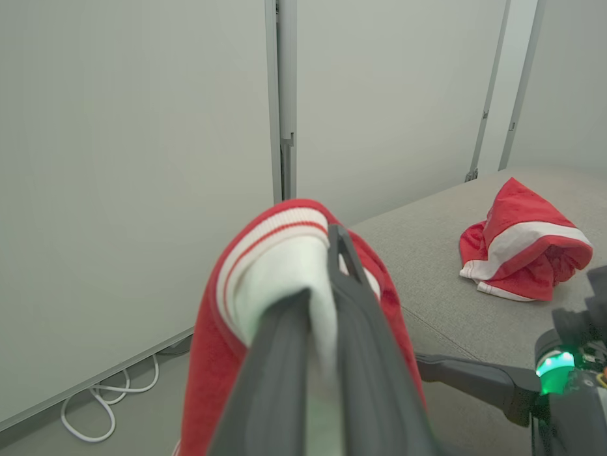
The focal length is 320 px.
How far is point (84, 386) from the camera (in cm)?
61.2
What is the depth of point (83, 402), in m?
0.641
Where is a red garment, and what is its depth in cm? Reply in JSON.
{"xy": [526, 249], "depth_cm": 39.7}
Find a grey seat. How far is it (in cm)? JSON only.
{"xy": [468, 324], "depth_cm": 40.9}
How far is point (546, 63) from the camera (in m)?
1.221
